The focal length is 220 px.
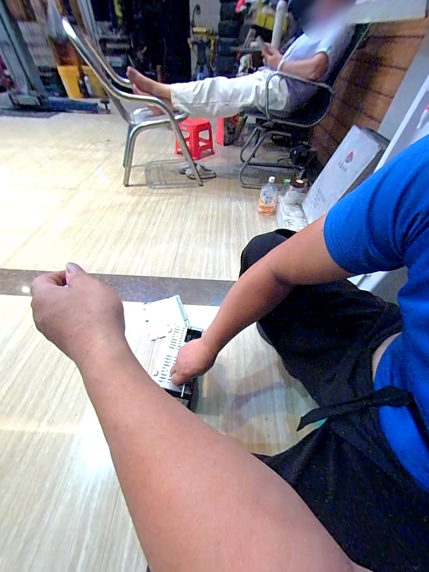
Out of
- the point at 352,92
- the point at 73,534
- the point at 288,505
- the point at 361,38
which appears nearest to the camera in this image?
the point at 288,505

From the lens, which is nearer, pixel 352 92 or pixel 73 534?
pixel 73 534

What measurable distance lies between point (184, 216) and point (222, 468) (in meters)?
1.400

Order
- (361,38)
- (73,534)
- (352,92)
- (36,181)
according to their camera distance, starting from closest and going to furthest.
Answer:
(73,534), (361,38), (352,92), (36,181)

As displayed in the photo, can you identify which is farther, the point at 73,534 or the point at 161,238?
the point at 161,238

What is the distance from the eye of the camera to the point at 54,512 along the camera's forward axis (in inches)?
20.88

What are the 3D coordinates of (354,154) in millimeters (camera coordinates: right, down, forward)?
(642, -607, 1012)

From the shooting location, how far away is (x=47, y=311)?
195 millimetres

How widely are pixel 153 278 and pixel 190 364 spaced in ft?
2.069

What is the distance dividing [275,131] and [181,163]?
2.706 ft

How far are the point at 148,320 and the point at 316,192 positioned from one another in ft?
3.662

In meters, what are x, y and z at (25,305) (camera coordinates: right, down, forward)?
(-0.772, 0.080, 0.898)

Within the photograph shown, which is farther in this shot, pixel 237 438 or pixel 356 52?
pixel 356 52

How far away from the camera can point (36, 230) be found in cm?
130.5

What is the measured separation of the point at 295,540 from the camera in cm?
12.2

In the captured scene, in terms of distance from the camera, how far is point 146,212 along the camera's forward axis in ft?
4.640

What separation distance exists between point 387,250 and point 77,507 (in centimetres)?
84.6

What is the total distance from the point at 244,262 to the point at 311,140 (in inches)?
82.01

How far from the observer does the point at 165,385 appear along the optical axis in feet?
1.735

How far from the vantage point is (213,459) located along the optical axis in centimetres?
14.5

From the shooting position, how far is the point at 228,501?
12.6cm

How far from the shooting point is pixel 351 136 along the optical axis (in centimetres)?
104.1

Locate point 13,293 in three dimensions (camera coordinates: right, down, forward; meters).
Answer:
(-0.910, 0.033, 0.995)
